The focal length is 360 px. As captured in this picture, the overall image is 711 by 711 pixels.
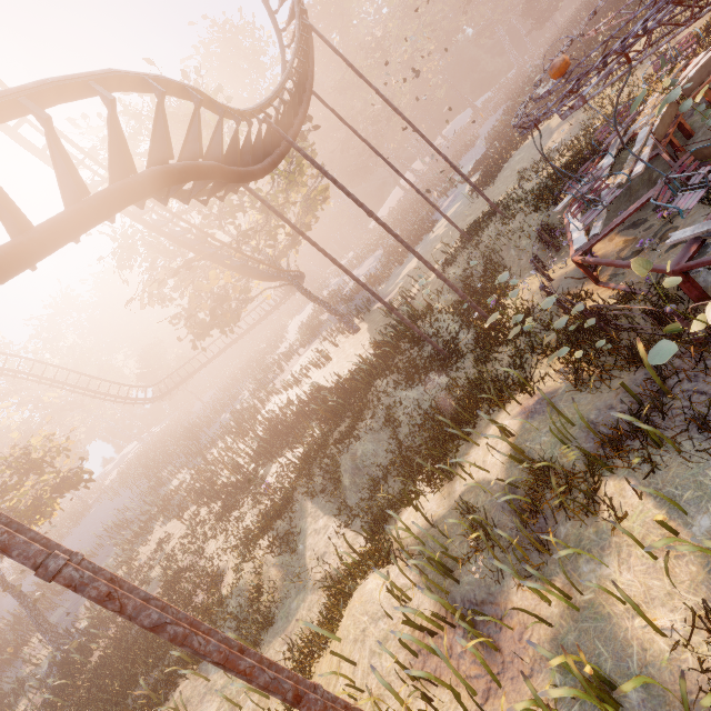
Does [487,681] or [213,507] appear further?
[213,507]

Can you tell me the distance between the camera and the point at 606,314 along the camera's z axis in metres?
7.22

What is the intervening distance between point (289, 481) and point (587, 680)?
1382 centimetres

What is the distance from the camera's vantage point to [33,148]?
42.5ft

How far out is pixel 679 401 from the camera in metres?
5.59

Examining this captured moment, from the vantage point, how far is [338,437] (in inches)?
579

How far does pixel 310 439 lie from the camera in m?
18.5

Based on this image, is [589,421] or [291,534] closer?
[589,421]

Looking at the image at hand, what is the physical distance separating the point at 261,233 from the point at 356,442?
21.9m

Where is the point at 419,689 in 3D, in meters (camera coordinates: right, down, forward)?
(1.00, 5.23, 5.57)

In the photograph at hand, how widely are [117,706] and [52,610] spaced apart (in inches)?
748

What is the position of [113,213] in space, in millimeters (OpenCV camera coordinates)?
(-3712, -2176, 5461)

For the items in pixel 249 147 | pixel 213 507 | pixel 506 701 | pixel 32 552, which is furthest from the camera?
pixel 213 507

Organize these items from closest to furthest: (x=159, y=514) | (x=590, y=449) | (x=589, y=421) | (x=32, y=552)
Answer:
(x=32, y=552) < (x=590, y=449) < (x=589, y=421) < (x=159, y=514)

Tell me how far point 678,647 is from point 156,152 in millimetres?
10189

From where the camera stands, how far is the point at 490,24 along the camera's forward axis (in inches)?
2464

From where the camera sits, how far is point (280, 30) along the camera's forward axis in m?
16.2

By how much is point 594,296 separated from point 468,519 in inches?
264

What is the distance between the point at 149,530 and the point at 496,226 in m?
28.5

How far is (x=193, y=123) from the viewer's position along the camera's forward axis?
6.86 meters

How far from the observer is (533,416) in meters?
7.96

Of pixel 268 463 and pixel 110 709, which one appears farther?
pixel 268 463

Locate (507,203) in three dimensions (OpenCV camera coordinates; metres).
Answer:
(7.40, -7.40, 17.34)
